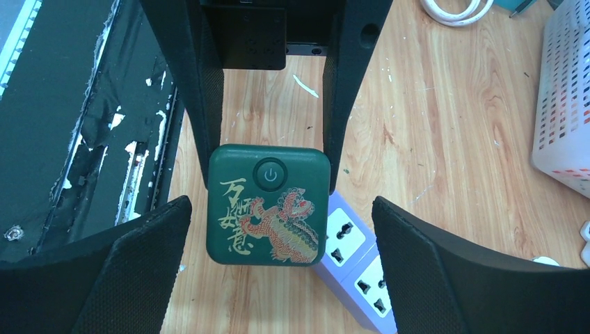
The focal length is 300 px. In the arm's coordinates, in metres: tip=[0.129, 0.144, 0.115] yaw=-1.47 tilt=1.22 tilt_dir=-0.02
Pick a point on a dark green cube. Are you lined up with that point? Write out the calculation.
Dark green cube: at (269, 180)
Going straight down, the gripper lands at: (280, 204)
Error right in the picture ≈ -0.009 m
Error up in the picture ≈ 0.007 m
Picture right, in the arm's axes = (cos(yaw), sin(yaw)) = (cos(-1.47), sin(-1.47)) = (0.101, -0.995)
Picture up, in the arm's axes = (-sin(yaw), cos(yaw)) = (0.995, 0.101)
Move = error right × picture right + error up × picture up = -0.009 × (0.101, -0.995) + 0.007 × (0.995, 0.101) = (0.006, 0.010) m
Goal = tip + move = (0.129, 0.144) + (0.006, 0.010) = (0.135, 0.154) m
Length of the move = √(0.006² + 0.010²) = 0.012 m
Lined up (within 0.02 m)? 0.012 < 0.02, so yes
